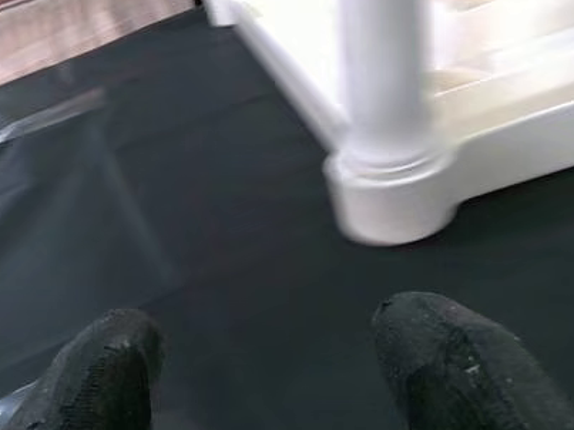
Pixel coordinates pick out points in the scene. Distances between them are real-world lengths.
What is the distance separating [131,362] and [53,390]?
0.52 inches

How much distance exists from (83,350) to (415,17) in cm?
18.2

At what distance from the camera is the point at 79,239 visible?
376 millimetres

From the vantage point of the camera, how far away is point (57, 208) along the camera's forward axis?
0.419 m

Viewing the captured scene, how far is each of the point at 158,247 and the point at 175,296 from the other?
52 mm

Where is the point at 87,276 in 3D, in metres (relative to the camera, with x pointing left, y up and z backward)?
(0.121, -0.037, -0.339)

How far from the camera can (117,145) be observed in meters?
0.484

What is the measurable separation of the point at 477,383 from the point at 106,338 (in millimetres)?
51

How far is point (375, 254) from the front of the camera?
293mm

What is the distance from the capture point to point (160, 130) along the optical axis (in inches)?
19.30

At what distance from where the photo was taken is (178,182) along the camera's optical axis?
409 mm

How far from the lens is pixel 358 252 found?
0.975 feet

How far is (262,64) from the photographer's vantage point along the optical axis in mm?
547

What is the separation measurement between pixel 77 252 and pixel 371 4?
246 millimetres

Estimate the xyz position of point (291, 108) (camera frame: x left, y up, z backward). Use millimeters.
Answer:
(-2, 81, -455)

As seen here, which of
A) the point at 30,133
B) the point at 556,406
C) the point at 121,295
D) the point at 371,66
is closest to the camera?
the point at 556,406

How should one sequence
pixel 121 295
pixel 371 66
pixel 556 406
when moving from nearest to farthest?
pixel 556 406
pixel 371 66
pixel 121 295

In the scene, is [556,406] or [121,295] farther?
[121,295]

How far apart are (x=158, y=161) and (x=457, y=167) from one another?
24.0cm

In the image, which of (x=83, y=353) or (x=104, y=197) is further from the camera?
(x=104, y=197)

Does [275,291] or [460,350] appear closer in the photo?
[460,350]

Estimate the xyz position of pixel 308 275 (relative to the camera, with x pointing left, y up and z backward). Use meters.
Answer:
(-0.010, -0.031, -0.294)

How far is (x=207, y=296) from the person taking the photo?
30.0 centimetres
